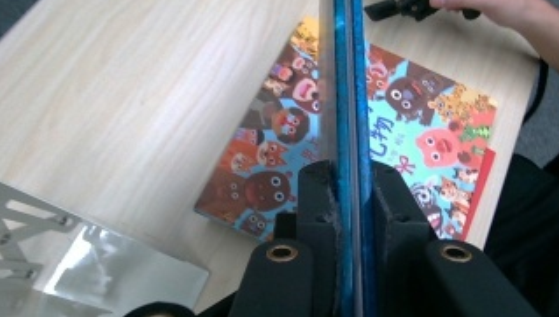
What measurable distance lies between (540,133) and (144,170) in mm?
1280

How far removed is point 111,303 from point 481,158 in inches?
16.18

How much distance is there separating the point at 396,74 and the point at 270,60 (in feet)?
0.505

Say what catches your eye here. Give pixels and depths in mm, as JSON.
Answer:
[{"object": "blue picture book", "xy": [347, 88], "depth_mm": 100}]

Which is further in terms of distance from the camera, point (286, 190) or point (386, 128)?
point (386, 128)

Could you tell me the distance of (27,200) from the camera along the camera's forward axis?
250 millimetres

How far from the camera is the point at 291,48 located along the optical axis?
1.457ft

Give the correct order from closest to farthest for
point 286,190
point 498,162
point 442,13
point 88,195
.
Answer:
point 286,190 < point 88,195 < point 498,162 < point 442,13

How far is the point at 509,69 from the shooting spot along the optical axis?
0.486 metres

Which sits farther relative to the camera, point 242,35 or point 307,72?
point 242,35

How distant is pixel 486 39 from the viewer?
1.643 feet

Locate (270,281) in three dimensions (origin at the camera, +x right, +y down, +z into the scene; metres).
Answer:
(-0.001, 0.020, 0.063)

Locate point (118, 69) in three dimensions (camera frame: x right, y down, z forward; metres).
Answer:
(-0.186, -0.104, 0.461)

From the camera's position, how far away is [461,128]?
0.418 metres

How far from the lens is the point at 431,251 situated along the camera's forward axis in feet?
0.224

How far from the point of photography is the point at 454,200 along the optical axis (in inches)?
15.22

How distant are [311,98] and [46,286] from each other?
322 mm

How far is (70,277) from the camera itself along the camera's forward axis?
0.381 meters
